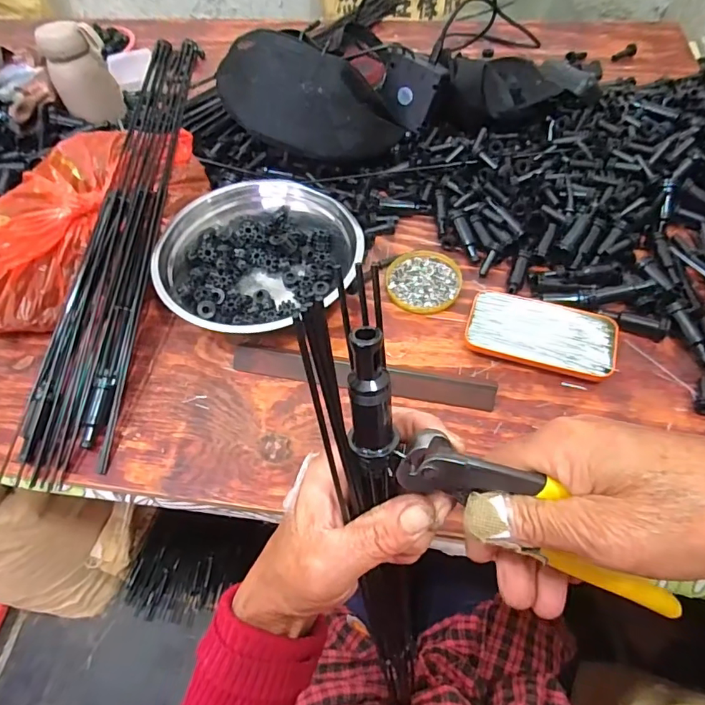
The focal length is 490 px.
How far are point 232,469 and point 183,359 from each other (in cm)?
14.3

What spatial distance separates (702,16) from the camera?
49.38 inches

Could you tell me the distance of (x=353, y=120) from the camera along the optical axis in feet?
1.992

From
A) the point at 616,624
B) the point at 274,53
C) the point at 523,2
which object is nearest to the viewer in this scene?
the point at 274,53

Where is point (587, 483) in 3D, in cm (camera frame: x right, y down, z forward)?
(9.7, 5.4, 20.1)

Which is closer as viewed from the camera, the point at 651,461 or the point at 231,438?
the point at 651,461

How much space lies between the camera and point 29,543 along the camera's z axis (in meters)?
0.887

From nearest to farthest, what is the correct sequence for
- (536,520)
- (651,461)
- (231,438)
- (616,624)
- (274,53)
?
(651,461), (536,520), (231,438), (274,53), (616,624)

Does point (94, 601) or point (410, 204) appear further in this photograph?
point (94, 601)

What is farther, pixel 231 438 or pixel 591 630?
pixel 591 630

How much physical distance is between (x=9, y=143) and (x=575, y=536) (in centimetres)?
84.9

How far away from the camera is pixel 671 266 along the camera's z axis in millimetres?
544

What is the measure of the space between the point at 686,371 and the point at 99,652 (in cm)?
121.4

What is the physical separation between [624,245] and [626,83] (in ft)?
1.217

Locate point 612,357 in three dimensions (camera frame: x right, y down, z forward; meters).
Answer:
(0.257, 0.005, 0.482)

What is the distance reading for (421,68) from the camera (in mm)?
614

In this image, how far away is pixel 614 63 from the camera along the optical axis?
822 millimetres

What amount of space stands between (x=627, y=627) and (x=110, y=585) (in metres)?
1.099

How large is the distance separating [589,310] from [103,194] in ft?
1.813

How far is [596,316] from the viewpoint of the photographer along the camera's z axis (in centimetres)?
50.7

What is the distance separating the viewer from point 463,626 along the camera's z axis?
0.529 m

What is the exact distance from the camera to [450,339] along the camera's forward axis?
52.3 cm

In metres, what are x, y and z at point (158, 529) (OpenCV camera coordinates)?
(-0.432, 0.395, 1.084)
